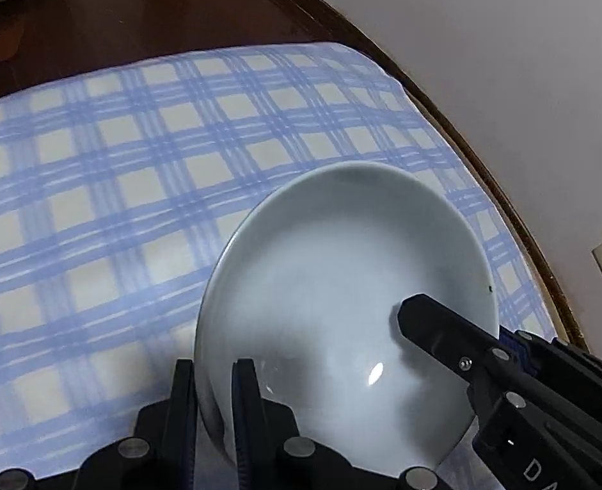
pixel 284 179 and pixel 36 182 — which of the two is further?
pixel 284 179

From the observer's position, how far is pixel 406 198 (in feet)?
0.47

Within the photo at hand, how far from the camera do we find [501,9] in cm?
81.4

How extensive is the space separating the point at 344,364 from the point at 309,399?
0.02 meters

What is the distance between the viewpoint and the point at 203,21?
114.8 centimetres

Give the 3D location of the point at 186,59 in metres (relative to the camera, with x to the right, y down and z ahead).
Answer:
(-0.098, -0.174, 0.327)

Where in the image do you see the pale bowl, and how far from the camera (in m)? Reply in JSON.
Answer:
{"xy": [348, 301], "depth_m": 0.161}

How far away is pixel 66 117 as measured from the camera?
25.3cm

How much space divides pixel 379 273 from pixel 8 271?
213mm

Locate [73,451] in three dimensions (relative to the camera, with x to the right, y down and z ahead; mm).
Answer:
(-116, 110, 162)

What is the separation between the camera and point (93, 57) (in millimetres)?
903

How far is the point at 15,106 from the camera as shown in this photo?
0.795 ft

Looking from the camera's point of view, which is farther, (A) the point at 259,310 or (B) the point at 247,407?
(A) the point at 259,310

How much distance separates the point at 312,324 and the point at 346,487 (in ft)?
0.31

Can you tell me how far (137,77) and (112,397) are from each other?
0.26 metres

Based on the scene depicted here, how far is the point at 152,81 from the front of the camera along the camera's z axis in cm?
29.9

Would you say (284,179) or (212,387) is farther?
(284,179)

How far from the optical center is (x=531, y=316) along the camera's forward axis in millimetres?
348
